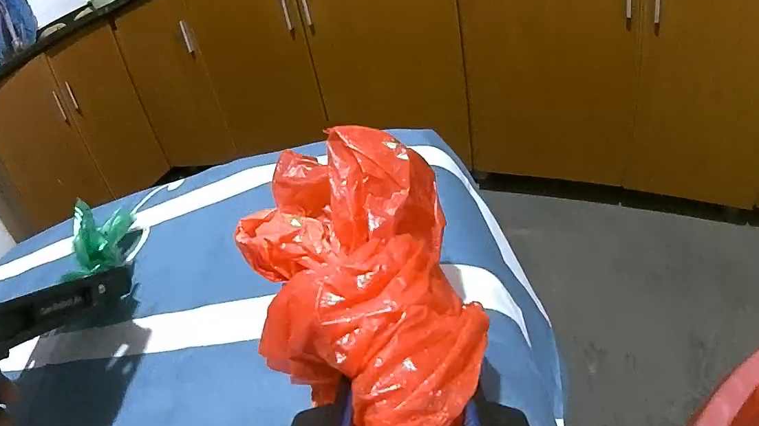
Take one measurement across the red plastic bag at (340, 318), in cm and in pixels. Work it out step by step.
True size ≈ 5.8 cm
Opposite edges: (259, 349), (446, 279)
Size in pixels = √((446 − 259)² + (349 − 279)²) = 200 px
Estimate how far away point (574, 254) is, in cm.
89.1
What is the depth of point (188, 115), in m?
1.18
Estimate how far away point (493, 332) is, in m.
0.18
